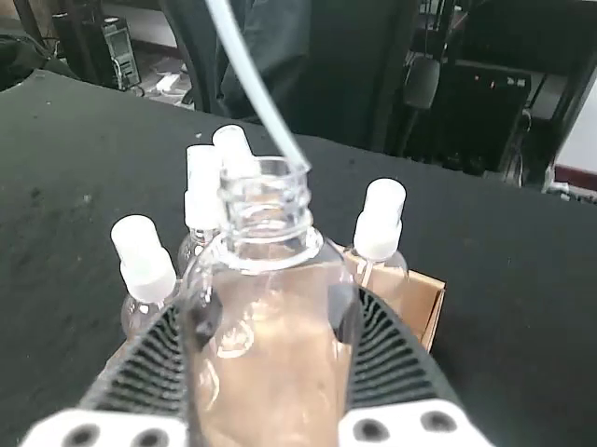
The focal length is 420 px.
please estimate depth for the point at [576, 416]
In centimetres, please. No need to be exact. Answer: 26 cm
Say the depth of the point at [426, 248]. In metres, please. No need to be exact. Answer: 0.36 m
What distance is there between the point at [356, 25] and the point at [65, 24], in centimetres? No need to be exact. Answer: 147 cm
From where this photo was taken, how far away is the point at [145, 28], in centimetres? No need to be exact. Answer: 202 cm
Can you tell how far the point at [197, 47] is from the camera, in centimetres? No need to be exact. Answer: 75 cm
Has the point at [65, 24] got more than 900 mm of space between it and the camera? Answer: Yes
